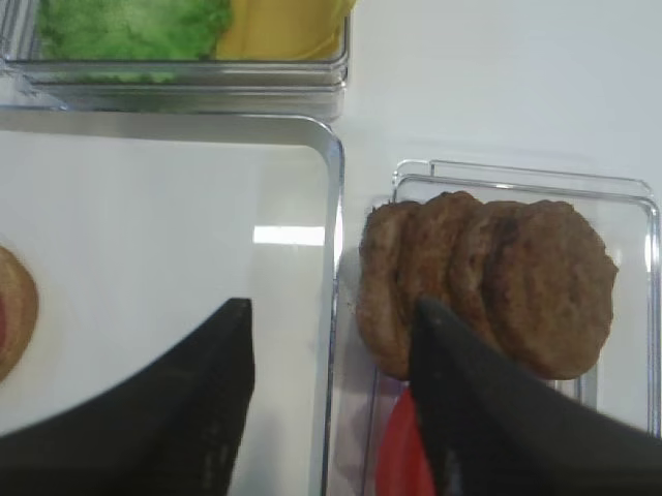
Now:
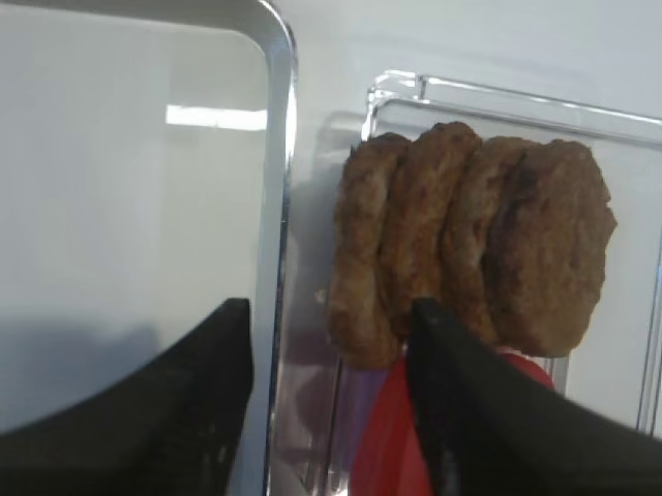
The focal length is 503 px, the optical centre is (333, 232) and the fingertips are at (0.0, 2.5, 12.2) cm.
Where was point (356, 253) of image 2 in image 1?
[374, 273]
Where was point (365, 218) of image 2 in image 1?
[380, 250]
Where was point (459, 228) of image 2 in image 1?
[459, 263]
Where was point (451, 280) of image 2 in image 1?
[457, 303]
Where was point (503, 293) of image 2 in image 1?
[498, 311]
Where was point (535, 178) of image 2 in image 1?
[517, 224]
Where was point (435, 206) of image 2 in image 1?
[439, 246]
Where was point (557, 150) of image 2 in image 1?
[538, 205]
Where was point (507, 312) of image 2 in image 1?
[504, 328]
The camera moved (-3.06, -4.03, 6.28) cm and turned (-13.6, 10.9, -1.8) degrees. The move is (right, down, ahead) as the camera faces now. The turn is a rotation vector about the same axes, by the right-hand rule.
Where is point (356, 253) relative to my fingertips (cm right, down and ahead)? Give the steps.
Same point in image 1: (374, 273)
Lens distortion: small
With the camera's turn undone = (374, 273) rotated by (13.6, -10.9, 1.8) degrees = (278, 152)
Disparity in y = 152 - 253 = -101 px
Pixels from centre = 152 - 232 = -80 px
Depth = (focal length * move down - pixels from centre * move ahead) / disparity = (503 * (-4.03) - (-80) * 6.28) / (-101) = (-2027.09 - (-502.4)) / (-101) = -1524.69 / (-101) = 15.1 cm
Right of the camera = (x - centre x) * depth / focal length = (356 - 333) * 15.1 / 503 = 0.7 cm
Down from the camera = (y - centre y) * depth / focal length = (253 - 232) * 15.1 / 503 = 0.6 cm
Offset = (right, down, depth) - fingertips = (0.7, 0.6, 15.1) - (0.0, 2.5, 12.2) = (0.7, -1.9, 2.9) cm
Between the fingers? no
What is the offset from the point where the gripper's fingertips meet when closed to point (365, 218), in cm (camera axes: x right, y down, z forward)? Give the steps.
Same point in image 1: (380, 250)
Lens distortion: small
With the camera's turn undone = (380, 250) rotated by (13.6, -10.9, 1.8) degrees = (285, 129)
Disparity in y = 129 - 218 = -89 px
Pixels from centre = 129 - 232 = -103 px
Depth = (focal length * move down - pixels from centre * move ahead) / disparity = (503 * (-4.03) - (-103) * 6.28) / (-89) = (-2027.09 - (-646.84)) / (-89) = -1380.25 / (-89) = 15.5 cm
Right of the camera = (x - centre x) * depth / focal length = (365 - 333) * 15.5 / 503 = 1.0 cm
Down from the camera = (y - centre y) * depth / focal length = (218 - 232) * 15.5 / 503 = -0.4 cm
Offset = (right, down, depth) - fingertips = (1.0, -0.4, 15.5) - (0.0, 2.5, 12.2) = (1.0, -2.9, 3.3) cm
Between the fingers? no
